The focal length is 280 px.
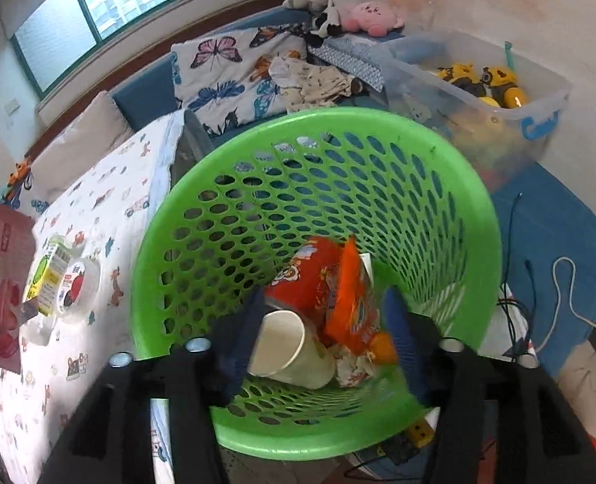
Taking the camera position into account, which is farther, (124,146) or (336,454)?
(124,146)

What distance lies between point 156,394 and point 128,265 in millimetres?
241

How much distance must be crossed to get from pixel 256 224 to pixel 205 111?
880 mm

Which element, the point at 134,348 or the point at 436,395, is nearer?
the point at 436,395

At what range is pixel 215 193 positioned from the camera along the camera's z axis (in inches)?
10.53

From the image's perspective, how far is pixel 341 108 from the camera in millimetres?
224

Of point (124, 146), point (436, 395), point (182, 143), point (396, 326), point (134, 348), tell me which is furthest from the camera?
point (124, 146)

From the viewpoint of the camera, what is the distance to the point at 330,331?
26.1 cm

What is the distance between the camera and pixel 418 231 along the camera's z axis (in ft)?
0.814

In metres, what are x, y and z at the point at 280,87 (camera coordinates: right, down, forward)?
(-0.074, -0.559, 0.893)

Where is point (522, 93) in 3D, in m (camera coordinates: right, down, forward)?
(0.476, -0.313, 0.380)

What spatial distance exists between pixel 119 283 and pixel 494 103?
26.40 inches

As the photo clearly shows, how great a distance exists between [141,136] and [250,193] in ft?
1.244

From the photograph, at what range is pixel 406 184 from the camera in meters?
0.225

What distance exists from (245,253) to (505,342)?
429 mm

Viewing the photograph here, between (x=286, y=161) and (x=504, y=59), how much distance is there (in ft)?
2.100

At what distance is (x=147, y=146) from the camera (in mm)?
430

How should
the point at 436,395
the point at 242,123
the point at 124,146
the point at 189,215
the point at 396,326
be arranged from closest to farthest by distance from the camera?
the point at 436,395 → the point at 396,326 → the point at 189,215 → the point at 124,146 → the point at 242,123

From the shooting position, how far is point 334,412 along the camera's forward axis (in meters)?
0.149

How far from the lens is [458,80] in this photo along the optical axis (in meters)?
0.383

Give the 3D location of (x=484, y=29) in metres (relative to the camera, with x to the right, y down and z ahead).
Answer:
(0.474, -0.550, 0.431)

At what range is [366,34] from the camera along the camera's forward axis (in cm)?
77.3
